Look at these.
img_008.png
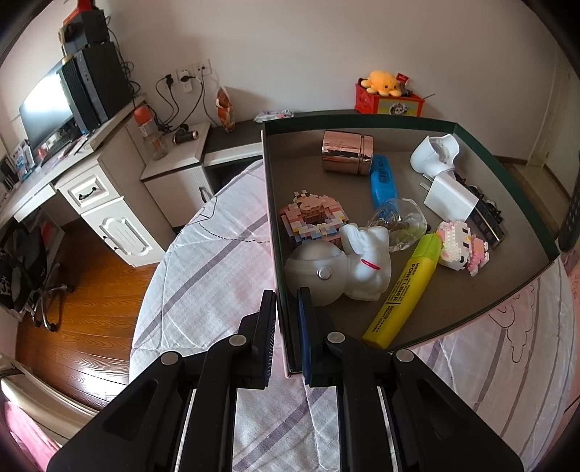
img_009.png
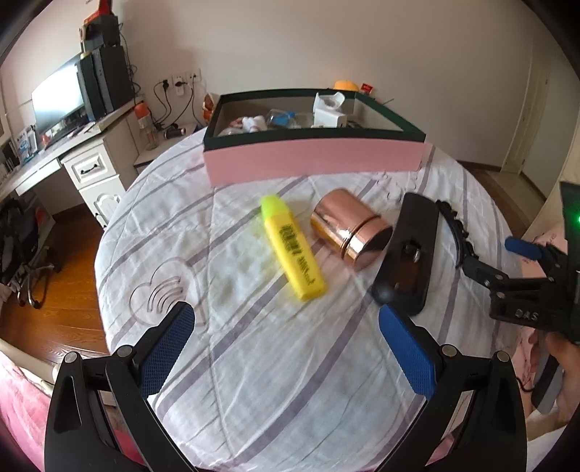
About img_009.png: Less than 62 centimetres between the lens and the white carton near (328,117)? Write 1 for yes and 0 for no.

1

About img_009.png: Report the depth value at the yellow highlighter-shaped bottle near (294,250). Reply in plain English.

The yellow highlighter-shaped bottle near (294,250) is at a depth of 16.5 centimetres.

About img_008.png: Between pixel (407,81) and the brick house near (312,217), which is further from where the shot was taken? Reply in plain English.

Looking at the brick house near (312,217) and pixel (407,81), the one further back is pixel (407,81).

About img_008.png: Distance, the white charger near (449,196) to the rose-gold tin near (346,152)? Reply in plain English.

Measured in 3D, the distance from the white charger near (449,196) to the rose-gold tin near (346,152) is 11.2 centimetres.

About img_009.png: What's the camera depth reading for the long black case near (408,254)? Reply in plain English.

In camera coordinates, the long black case near (408,254) has a depth of 16.4 centimetres.

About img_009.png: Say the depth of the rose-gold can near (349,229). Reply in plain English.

The rose-gold can near (349,229) has a depth from the camera of 15.3 centimetres.

